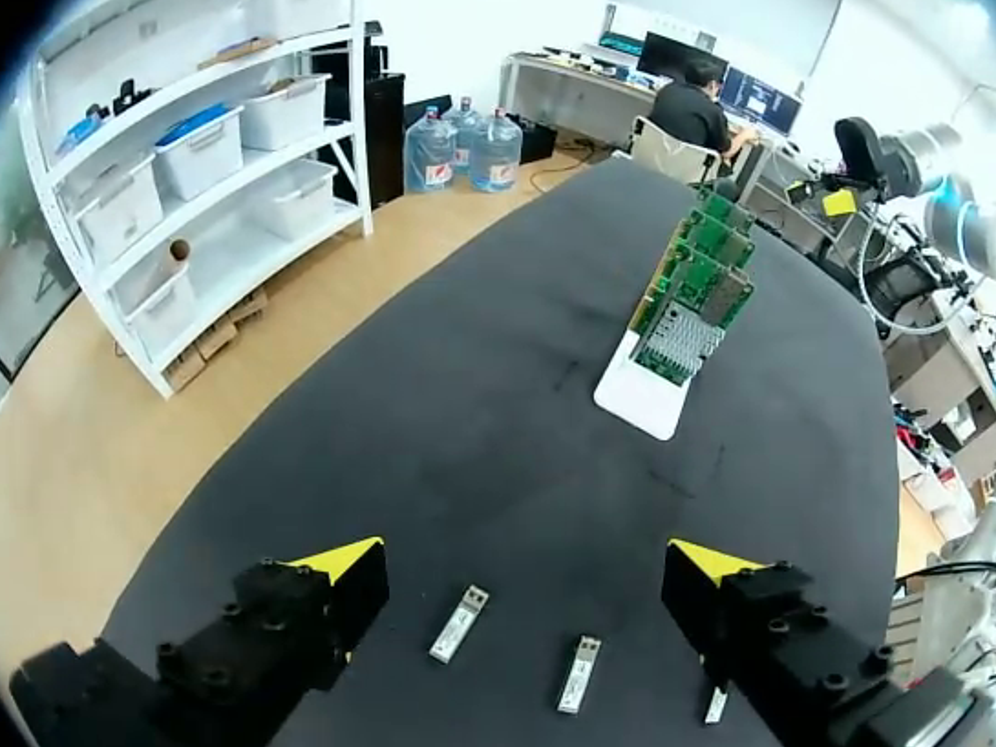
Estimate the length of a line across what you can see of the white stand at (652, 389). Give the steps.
Real span: about 7.9 cm
Edge pixels: (609, 365), (682, 405)
Span in pixels = sqrt((682 - 609)^2 + (405 - 365)^2) = 83 px
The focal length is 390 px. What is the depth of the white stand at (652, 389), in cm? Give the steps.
Depth = focal length * real span / span in pixels = 390 * 7.9 / 83 = 37.1 cm
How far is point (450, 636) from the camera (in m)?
0.21
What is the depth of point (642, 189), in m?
0.62
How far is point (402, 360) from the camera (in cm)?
32.7
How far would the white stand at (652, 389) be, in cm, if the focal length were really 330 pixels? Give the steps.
Depth = focal length * real span / span in pixels = 330 * 7.9 / 83 = 31.4 cm
